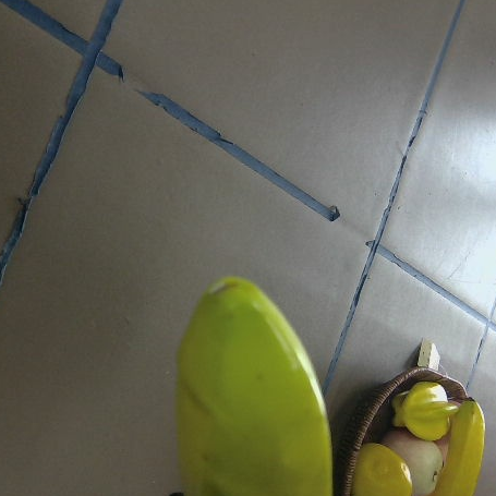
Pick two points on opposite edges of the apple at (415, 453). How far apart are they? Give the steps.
True size ≈ 8.1 cm
Opposite edges: (402, 430), (434, 488)
Apparent size = √((434 − 402)² + (488 − 430)²) = 66 px
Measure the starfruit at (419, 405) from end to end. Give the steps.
True size ≈ 7.6 cm
Opposite edges: (397, 395), (449, 420)
Apparent size = √((449 − 397)² + (420 − 395)²) = 58 px
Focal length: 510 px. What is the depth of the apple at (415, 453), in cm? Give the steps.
Distance = focal length × true size / apparent size = 510 × 8.1 / 66 = 62.6 cm
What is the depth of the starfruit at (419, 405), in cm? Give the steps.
Distance = focal length × true size / apparent size = 510 × 7.6 / 58 = 66.8 cm
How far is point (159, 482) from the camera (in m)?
0.44
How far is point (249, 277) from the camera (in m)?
0.47
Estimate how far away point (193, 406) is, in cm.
13.4
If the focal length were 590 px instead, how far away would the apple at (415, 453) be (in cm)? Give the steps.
Distance = focal length × true size / apparent size = 590 × 8.1 / 66 = 72.4 cm
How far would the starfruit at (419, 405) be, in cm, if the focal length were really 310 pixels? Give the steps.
Distance = focal length × true size / apparent size = 310 × 7.6 / 58 = 40.6 cm
